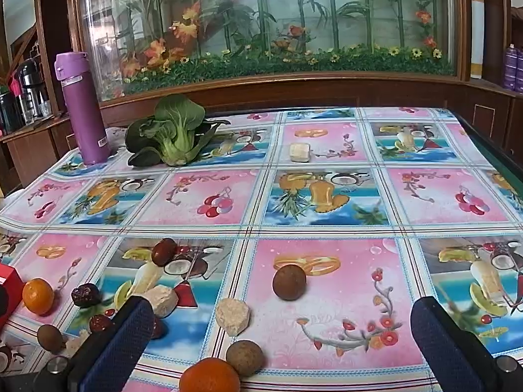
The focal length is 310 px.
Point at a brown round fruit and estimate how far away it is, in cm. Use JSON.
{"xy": [290, 277], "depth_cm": 21.0}
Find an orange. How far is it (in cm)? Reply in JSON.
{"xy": [210, 383], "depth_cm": 13.5}
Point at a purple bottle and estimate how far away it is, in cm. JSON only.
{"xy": [74, 72], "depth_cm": 40.8}
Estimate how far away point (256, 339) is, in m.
0.191
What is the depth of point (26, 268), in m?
0.255
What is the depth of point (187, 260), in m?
0.259
